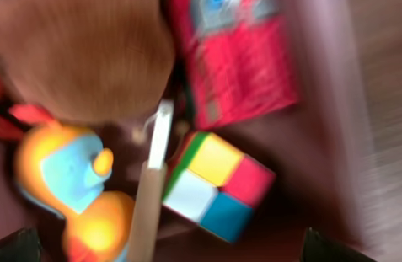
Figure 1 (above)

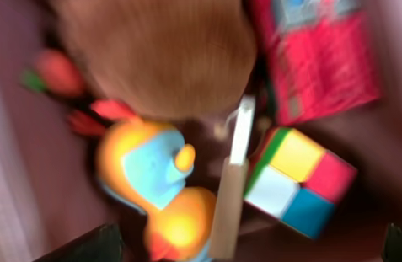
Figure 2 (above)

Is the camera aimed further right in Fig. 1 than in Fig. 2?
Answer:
yes
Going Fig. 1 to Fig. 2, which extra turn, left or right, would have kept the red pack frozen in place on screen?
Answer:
right
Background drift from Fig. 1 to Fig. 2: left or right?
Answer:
right
